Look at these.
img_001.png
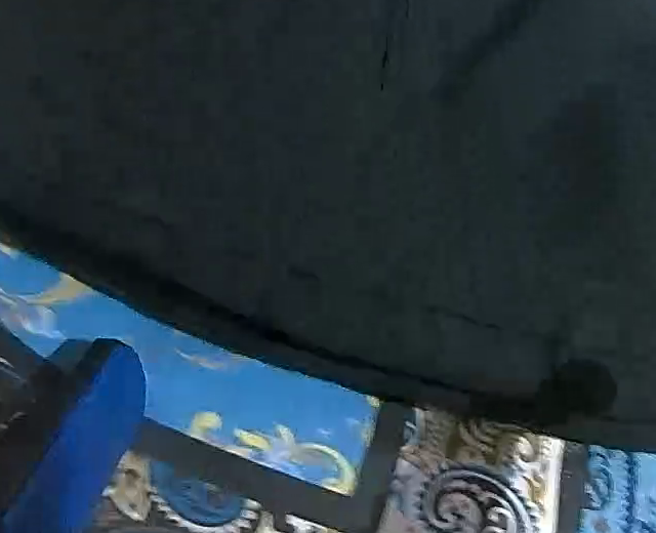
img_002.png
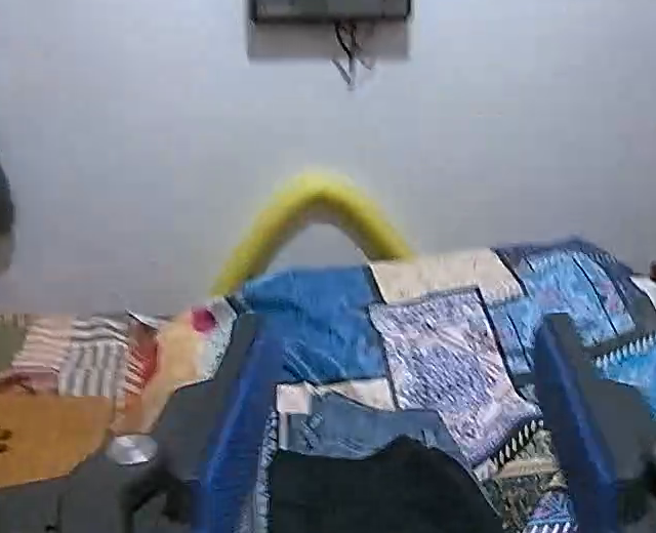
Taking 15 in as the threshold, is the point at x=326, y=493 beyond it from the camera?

Yes

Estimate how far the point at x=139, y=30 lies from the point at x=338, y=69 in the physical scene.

20.6 in

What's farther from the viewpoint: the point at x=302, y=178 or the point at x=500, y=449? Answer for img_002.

The point at x=302, y=178

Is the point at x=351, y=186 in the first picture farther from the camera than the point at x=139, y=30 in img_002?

No

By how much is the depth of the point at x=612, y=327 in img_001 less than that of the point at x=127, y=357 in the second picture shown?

33.4 in

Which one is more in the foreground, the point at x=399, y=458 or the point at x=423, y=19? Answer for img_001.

The point at x=399, y=458

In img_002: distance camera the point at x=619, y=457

3.1 in

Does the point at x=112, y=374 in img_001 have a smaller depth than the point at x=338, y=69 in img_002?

Yes

